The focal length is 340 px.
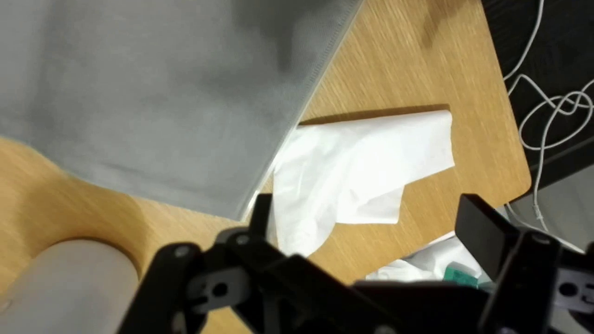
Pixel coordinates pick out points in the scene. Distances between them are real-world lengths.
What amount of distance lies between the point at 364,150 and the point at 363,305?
219mm

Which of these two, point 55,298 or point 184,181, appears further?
point 184,181

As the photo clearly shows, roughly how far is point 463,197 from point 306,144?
0.146 meters

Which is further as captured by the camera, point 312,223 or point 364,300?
point 312,223

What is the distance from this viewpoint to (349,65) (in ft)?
0.842

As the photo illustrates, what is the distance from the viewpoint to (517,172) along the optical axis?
0.320m

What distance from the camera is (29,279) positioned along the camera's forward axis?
0.243 meters

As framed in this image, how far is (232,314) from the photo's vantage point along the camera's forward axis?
37.0cm

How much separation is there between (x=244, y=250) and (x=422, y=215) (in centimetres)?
26.5

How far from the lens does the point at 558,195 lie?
3.909ft

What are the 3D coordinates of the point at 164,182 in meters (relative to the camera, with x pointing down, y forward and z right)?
(0.012, 0.286, -0.114)

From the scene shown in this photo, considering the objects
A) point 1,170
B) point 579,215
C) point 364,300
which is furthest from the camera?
point 579,215

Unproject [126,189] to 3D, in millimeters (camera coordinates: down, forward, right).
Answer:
(17, 286, -145)

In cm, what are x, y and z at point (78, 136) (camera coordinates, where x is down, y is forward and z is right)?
(-2.5, 26.0, -16.9)

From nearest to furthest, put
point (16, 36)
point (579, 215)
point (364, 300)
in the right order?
point (364, 300)
point (16, 36)
point (579, 215)

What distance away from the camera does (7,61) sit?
231mm

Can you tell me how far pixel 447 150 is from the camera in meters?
0.300

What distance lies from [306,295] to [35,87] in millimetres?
261

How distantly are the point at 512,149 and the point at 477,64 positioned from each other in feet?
0.305

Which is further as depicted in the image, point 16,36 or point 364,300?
point 16,36

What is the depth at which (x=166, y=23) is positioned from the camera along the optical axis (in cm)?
22.9

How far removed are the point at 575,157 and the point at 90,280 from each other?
149.9 cm

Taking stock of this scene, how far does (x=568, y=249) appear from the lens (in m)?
0.118
